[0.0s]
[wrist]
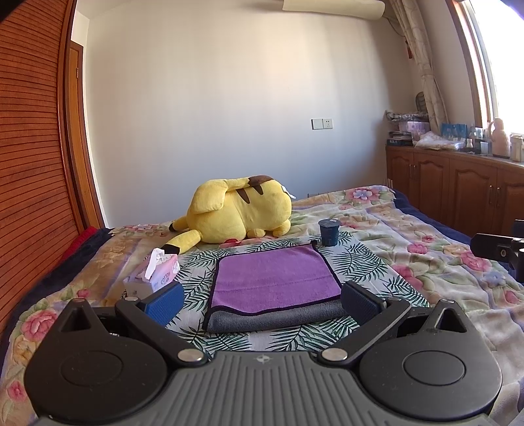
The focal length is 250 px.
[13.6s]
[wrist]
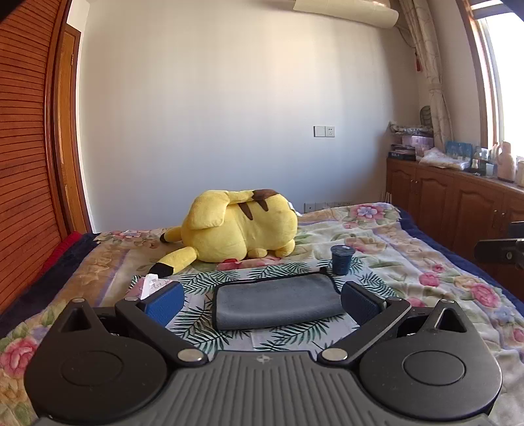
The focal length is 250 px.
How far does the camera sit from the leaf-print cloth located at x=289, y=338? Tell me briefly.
Its depth is about 0.421 meters.
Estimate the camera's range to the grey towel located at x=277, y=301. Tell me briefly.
Estimated at 0.515 meters.
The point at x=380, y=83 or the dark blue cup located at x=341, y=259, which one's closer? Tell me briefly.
The dark blue cup located at x=341, y=259, it seems.
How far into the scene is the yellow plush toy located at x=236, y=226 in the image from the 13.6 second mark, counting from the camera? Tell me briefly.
About 0.750 meters from the camera.
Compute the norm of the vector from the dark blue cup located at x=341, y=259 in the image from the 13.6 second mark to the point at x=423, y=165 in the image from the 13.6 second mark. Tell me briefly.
Close to 1.264 meters.
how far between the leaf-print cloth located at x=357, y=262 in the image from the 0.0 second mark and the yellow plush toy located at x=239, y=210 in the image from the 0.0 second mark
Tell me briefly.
Looks like 0.438 meters.
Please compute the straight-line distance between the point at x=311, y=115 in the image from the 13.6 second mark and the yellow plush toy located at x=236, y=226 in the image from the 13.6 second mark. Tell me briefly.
Best guess: 1.259 meters.
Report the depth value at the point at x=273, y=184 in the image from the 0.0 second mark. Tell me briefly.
About 0.867 meters from the camera.
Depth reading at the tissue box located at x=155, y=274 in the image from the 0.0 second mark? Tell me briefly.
Roughly 0.520 meters from the viewpoint.
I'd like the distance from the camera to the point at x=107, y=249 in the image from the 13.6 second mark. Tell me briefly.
I'd say 0.763 meters.
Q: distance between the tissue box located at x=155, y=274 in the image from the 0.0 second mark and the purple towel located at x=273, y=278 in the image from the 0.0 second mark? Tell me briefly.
It comes to 0.276 meters.
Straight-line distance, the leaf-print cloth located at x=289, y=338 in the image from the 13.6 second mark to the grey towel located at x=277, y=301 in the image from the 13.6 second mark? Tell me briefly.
Around 0.106 meters.
